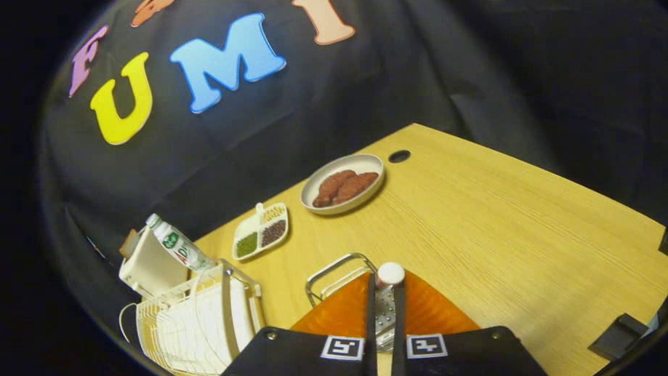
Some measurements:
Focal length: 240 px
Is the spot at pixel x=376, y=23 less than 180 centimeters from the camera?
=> yes
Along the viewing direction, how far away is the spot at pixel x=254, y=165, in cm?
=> About 79.3 centimeters.
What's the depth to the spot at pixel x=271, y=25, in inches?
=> It's about 24.9 inches away.
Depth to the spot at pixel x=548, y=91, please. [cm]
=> It's roughly 45.2 centimeters from the lens.
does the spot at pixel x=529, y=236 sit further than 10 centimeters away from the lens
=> yes
